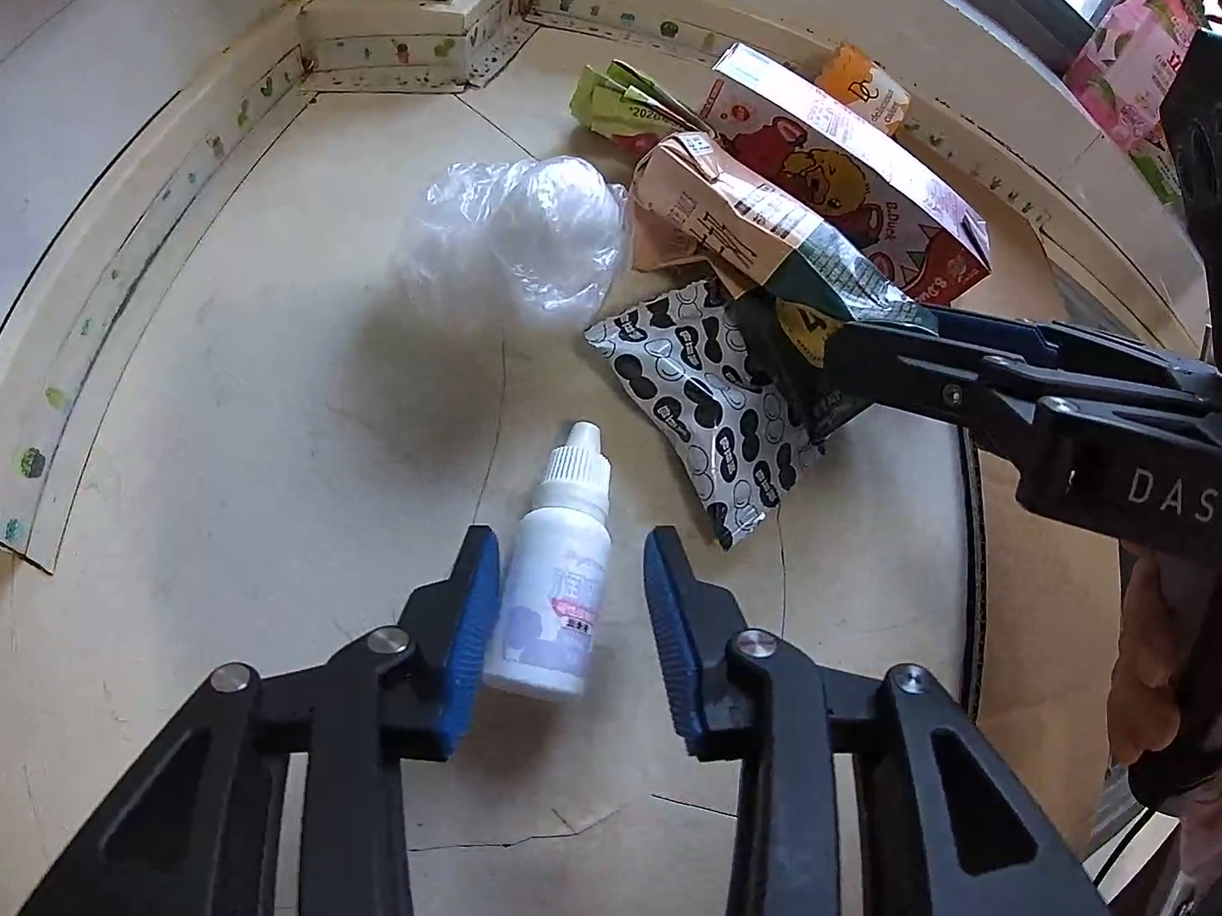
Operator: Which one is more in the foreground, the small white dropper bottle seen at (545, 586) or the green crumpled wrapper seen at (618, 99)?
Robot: small white dropper bottle
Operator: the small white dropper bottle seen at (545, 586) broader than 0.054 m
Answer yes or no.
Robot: no
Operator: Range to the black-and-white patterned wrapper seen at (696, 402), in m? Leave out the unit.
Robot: 0.143
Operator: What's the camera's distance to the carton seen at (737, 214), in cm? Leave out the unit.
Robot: 14.3
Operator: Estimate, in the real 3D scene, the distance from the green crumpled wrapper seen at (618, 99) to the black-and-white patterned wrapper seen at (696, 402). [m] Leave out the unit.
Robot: 0.118
